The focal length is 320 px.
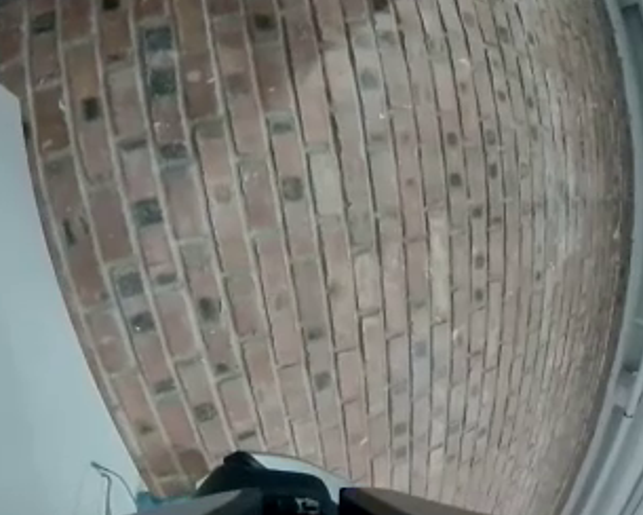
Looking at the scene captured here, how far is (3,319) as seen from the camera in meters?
0.25

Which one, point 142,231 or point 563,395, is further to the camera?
point 563,395

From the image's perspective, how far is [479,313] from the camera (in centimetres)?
73.6

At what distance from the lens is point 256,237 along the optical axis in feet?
1.73

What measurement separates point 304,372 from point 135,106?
21.40 inches

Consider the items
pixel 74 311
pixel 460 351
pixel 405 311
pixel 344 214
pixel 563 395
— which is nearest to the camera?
pixel 74 311

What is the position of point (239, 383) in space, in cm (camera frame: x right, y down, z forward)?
(-15.0, 22.5, 53.2)

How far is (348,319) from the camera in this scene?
604mm

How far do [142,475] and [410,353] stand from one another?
0.62 meters

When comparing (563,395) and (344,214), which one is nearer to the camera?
(344,214)

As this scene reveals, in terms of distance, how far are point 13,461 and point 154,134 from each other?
1.549 feet

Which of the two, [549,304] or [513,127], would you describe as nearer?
[513,127]

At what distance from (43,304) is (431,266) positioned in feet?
2.28

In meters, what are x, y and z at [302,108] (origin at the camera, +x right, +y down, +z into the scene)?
(-0.029, -0.255, 0.541)

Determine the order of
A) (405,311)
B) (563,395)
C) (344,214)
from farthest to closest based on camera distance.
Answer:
(563,395) > (405,311) > (344,214)

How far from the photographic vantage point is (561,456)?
1.08 meters

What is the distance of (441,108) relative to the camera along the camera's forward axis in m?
0.65

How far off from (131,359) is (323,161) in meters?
0.47

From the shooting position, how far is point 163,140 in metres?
0.46

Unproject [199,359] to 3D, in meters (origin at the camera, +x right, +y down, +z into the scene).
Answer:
(-0.212, 0.172, 0.503)

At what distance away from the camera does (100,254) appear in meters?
0.44

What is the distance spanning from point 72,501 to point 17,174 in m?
0.45

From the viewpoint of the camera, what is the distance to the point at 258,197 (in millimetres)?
526
